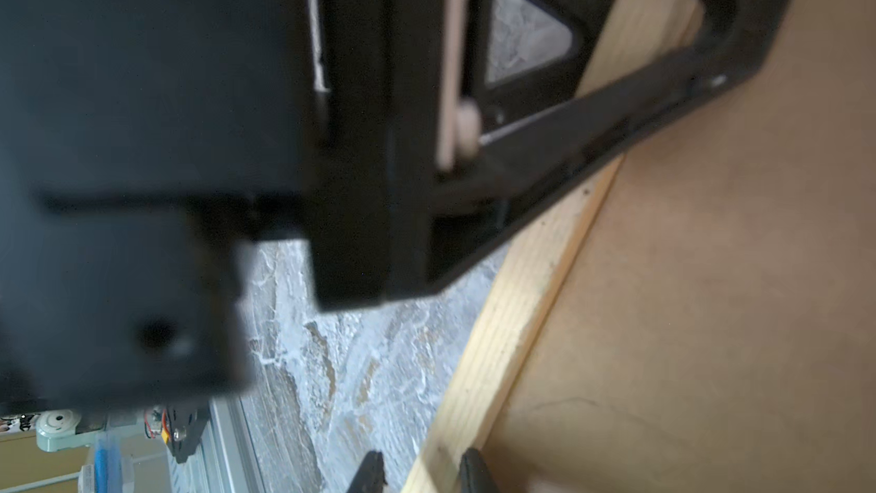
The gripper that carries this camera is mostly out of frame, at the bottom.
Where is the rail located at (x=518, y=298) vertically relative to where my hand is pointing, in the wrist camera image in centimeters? The rail located at (x=518, y=298) is 3.8 cm up.
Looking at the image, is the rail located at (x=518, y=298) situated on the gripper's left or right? Confirmed: right.
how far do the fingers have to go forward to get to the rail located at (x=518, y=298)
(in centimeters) 2.0 cm along the approach axis.
